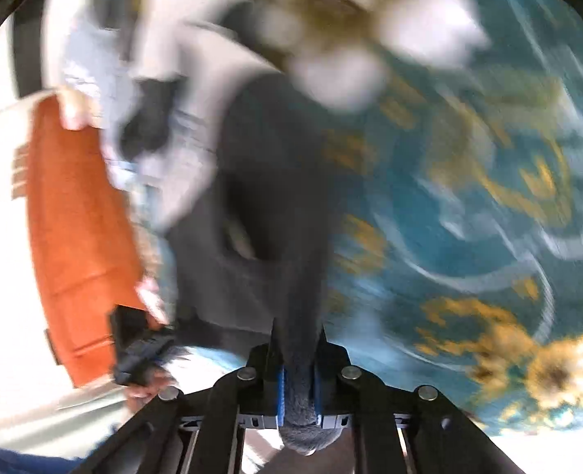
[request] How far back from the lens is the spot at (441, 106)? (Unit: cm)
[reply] Around 8 cm.
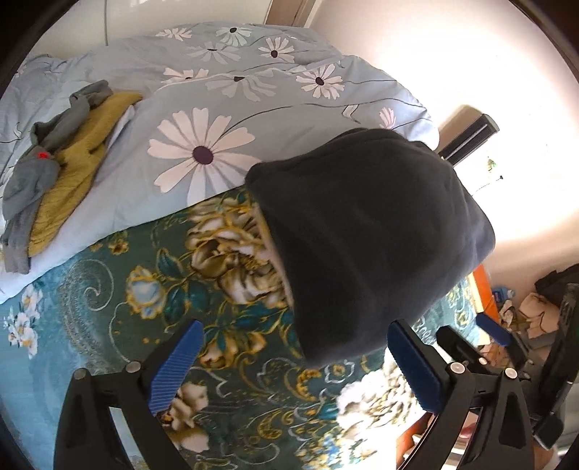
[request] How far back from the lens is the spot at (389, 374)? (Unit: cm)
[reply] Around 36 cm.
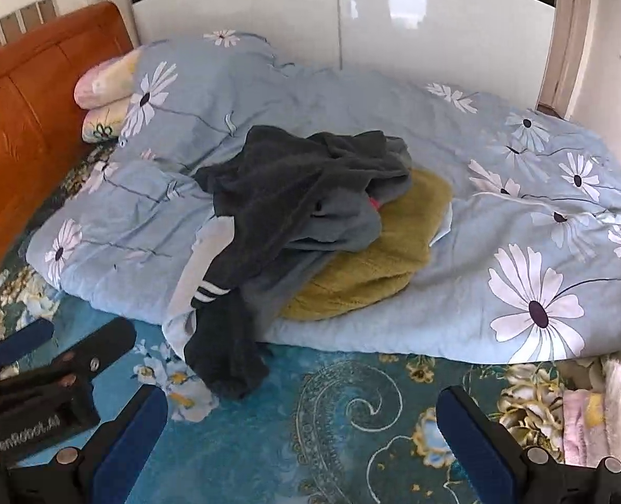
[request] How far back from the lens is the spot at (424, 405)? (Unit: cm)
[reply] Around 37 cm.
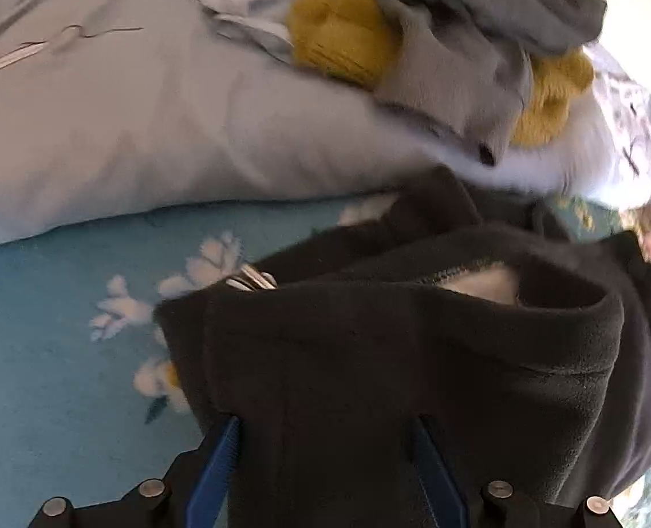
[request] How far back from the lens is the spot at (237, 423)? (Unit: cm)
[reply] Around 11 cm.
